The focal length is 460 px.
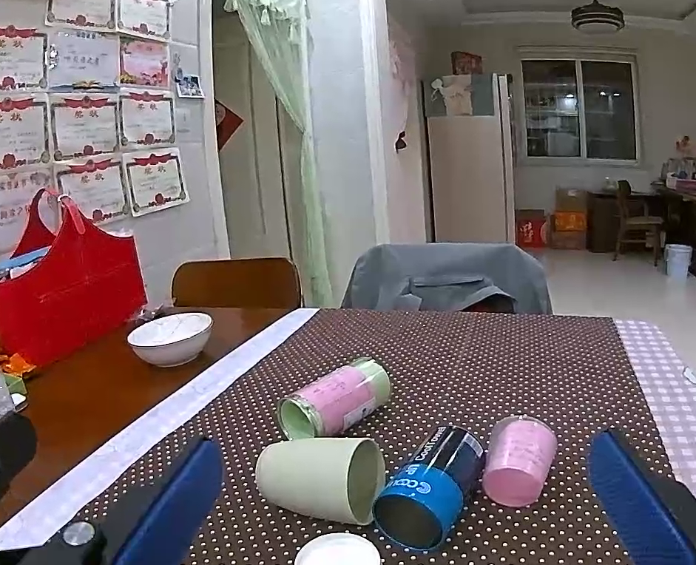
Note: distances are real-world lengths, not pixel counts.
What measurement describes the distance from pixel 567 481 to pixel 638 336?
42.2 centimetres

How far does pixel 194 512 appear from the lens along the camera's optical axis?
0.307 feet

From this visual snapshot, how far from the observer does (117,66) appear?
3.955 feet

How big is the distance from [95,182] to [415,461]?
124.0cm

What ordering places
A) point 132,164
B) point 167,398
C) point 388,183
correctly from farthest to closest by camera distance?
point 388,183
point 132,164
point 167,398

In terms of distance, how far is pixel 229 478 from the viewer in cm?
45.2

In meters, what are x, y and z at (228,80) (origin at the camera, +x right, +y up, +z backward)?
(-0.711, 1.157, -2.389)

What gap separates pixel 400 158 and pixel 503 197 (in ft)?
4.13

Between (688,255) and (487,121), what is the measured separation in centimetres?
204.3

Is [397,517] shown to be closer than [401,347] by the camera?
Yes

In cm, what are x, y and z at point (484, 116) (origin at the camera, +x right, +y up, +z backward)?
(111.1, 141.7, -356.2)

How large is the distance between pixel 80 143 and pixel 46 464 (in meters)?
0.97

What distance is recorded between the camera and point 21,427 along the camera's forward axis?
0.12 m

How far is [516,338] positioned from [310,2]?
2.43 m

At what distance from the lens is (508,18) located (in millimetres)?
3949

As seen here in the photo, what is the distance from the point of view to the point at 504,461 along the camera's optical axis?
0.35 meters

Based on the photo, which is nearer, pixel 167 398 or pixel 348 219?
pixel 167 398

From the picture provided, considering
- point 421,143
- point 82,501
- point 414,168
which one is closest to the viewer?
point 82,501

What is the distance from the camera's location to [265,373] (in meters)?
0.70

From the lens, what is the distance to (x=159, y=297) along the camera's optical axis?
1.46 m

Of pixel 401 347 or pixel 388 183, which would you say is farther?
pixel 388 183

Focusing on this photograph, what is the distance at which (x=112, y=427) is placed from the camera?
57.2 cm

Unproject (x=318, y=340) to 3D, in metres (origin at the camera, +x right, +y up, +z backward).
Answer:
(-0.054, -0.104, -0.822)
